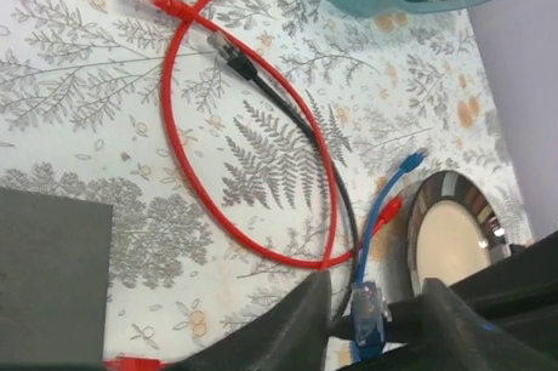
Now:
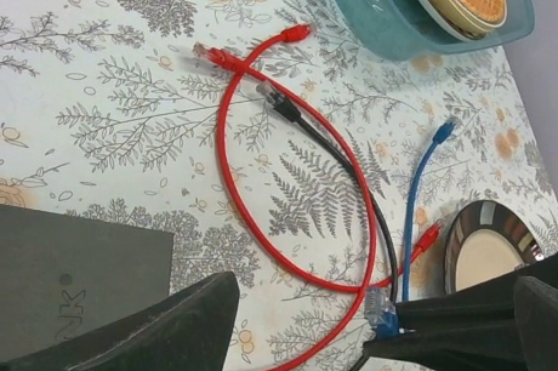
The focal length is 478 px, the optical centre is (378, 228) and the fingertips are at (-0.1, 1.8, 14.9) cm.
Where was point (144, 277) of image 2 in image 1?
[79, 255]
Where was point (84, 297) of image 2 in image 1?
[3, 281]
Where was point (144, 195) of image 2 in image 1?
[76, 160]
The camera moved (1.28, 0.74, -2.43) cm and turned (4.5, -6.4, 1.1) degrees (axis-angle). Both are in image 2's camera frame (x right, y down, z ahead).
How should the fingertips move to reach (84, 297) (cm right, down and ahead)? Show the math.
Match in image 1: (3, 281)
Lens distortion: small
Corrected for the turn = (3, 281) rotated by (-4.5, 6.4, -1.1) degrees = (80, 320)
Disparity in y = 320 - 297 = 23 px
Pixels from centre = 320 - 228 = 92 px
Depth = (focal length · move down - pixels from centre · move ahead) / disparity = (478 · 0.74 - 92 · (-2.43)) / 23 = (353.72 - (-223.56)) / 23 = 577.28 / 23 = 25.1 cm
Right of the camera ≈ -15.7 cm
Down from the camera ≈ 3.7 cm
From the fingertips = (right, down, depth) - fingertips = (-15.7, 3.7, 25.1) - (-0.1, 1.8, 14.9) = (-15.6, 1.9, 10.2) cm
Between the fingers? no
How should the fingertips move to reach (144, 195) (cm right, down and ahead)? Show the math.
Match in image 1: (76, 160)
Lens distortion: too large to triangulate
Estimated depth ≈ 31.3 cm
Right of the camera ≈ -15.5 cm
Down from the camera ≈ -2.2 cm
From the fingertips = (right, down, depth) - fingertips = (-15.5, -2.2, 31.3) - (-0.1, 1.8, 14.9) = (-15.4, -4.0, 16.4) cm
Between the fingers? no
